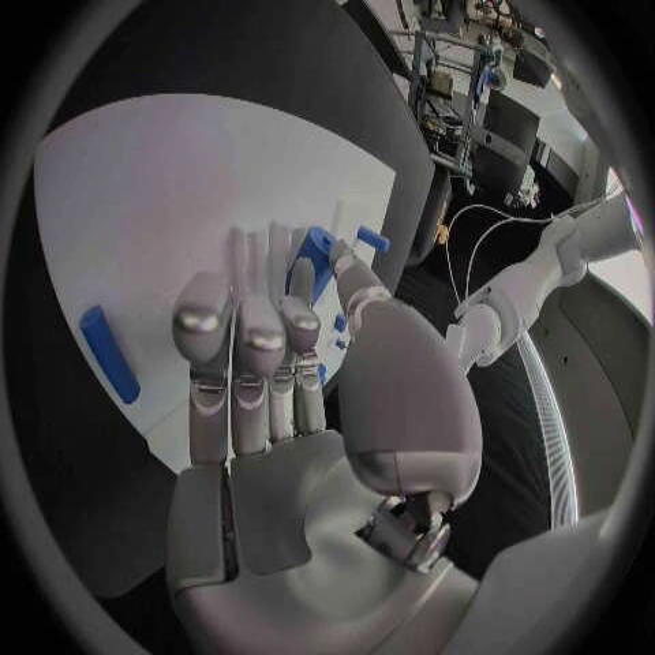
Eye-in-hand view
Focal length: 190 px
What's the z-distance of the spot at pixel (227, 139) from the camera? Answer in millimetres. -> I'd say 74 millimetres.
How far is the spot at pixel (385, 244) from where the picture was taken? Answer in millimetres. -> 205 millimetres, roughly.
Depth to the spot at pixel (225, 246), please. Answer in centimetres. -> Approximately 10.7 centimetres.
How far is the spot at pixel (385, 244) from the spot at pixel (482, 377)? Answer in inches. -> About 71.3 inches apart.
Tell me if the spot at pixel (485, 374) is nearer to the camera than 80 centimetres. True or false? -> false
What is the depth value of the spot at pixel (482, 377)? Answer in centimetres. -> 127.6 centimetres, roughly.
